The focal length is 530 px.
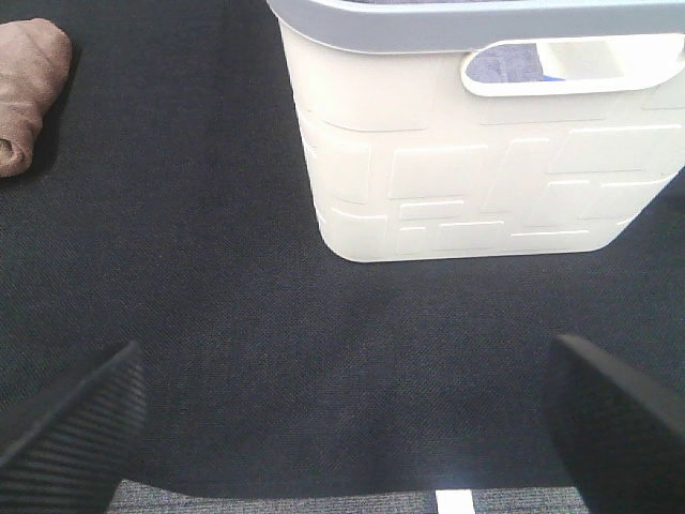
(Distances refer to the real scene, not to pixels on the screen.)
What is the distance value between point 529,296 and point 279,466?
0.204 meters

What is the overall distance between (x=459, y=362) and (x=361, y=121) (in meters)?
0.181

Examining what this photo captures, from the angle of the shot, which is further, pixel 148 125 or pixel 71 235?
pixel 148 125

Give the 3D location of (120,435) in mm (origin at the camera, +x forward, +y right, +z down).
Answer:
(95, -39, 35)

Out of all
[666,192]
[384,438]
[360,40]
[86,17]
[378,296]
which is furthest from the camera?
[86,17]

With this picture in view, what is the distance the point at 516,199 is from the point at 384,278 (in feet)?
0.356

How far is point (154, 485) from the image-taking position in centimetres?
30.7

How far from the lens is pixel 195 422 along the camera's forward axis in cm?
32.7

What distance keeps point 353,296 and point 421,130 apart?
0.150m

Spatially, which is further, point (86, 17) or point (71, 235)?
point (86, 17)

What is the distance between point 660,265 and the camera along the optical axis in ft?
1.313

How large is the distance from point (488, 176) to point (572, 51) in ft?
0.726

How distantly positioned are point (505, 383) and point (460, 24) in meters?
0.232

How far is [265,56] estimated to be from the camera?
514 mm

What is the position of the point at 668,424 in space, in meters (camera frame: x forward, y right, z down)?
(0.077, 0.046, 0.026)

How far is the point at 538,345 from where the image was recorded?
36.2 centimetres

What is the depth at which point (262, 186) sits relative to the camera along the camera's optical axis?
0.428 metres

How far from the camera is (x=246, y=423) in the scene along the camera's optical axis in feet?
1.074

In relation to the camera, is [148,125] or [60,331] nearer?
[60,331]

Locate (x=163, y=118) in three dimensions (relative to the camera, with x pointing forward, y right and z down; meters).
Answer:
(0.465, -0.155, -0.104)

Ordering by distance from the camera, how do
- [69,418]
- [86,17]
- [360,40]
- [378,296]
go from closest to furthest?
[69,418]
[360,40]
[378,296]
[86,17]

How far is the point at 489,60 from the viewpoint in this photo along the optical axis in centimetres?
44.0

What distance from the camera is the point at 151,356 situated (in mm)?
348
